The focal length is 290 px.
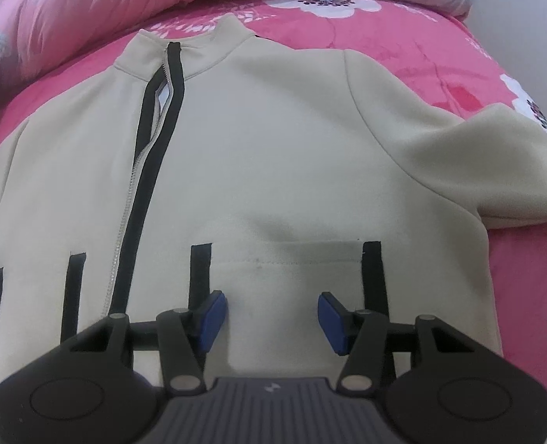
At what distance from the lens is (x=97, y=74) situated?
272 mm

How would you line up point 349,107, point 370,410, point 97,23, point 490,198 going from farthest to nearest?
point 97,23, point 349,107, point 490,198, point 370,410

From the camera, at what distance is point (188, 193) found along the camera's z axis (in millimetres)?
202

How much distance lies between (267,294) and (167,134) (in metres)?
0.165

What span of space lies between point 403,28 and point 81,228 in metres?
0.525

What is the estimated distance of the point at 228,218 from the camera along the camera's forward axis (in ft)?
0.621

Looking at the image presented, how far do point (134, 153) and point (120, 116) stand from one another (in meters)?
0.062

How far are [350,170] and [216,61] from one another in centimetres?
20.1

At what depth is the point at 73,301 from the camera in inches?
6.41

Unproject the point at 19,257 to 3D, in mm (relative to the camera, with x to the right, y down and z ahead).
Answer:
(-219, 28, 179)

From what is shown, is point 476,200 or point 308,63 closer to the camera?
point 476,200

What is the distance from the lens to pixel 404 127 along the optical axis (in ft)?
0.680

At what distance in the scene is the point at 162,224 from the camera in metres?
0.190

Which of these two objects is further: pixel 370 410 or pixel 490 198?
pixel 490 198

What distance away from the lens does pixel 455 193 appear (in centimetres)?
18.2

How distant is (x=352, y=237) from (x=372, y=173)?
5.4 centimetres

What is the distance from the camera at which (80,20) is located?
0.296 m

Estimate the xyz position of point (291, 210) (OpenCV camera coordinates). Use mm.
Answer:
(12, -8, 190)

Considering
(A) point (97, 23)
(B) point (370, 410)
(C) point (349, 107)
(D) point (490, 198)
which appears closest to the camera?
(B) point (370, 410)

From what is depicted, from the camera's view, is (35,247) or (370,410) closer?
(370,410)

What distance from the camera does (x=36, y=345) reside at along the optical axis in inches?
5.67

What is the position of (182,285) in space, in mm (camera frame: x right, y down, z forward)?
(-55, 38, 167)

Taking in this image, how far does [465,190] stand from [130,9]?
1.661ft
